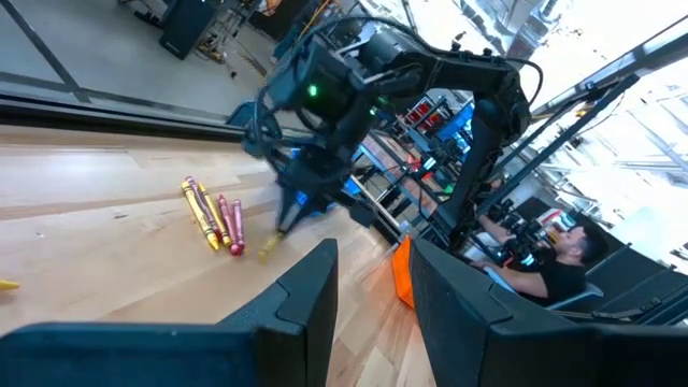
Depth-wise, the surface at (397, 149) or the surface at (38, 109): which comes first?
surface at (38, 109)
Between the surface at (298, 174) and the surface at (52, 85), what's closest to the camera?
surface at (298, 174)
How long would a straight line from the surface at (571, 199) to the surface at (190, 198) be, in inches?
184
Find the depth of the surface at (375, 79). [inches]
14
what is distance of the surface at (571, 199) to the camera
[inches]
161
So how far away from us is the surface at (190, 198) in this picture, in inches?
15
